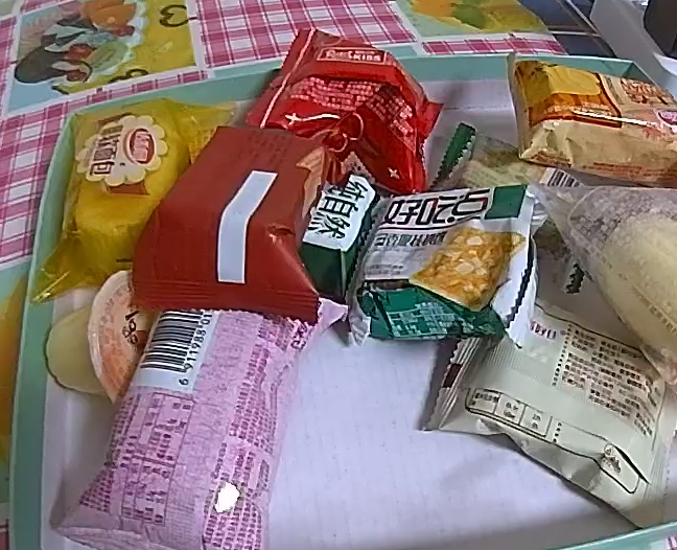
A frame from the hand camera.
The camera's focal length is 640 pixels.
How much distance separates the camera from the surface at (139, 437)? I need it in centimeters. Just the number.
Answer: 16.6
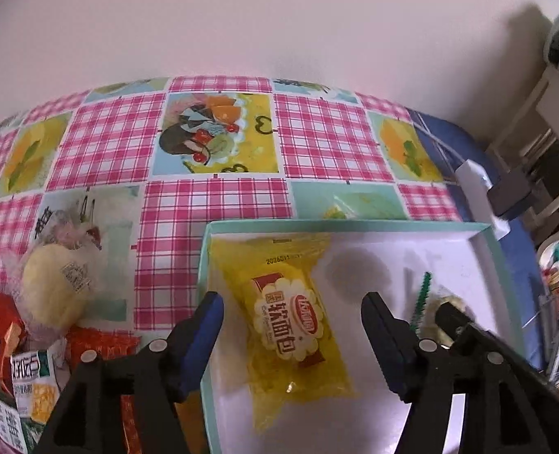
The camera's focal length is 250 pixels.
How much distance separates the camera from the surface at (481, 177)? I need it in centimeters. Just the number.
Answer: 26.2
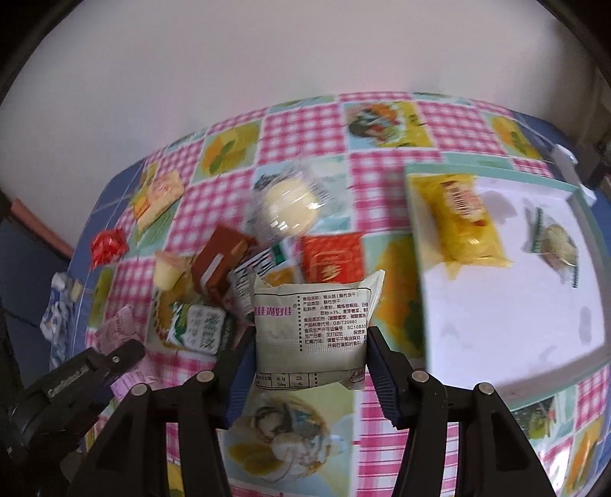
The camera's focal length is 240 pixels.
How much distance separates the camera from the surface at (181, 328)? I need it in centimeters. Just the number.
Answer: 19.1
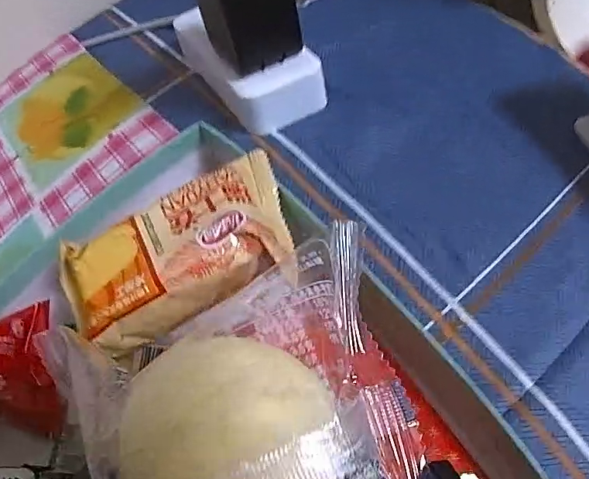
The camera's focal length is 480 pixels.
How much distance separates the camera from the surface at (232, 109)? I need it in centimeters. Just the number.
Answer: 26.8
